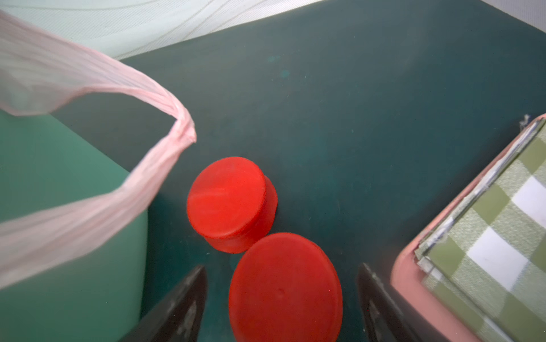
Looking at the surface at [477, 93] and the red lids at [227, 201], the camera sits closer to the red lids at [227, 201].
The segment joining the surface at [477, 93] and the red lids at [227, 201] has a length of 10.5 inches.
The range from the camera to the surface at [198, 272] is 3.4 inches.
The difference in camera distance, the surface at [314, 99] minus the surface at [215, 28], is -6.0 inches.
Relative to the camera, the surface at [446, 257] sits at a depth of 5.0 inches.
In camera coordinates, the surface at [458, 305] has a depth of 4.5 inches.
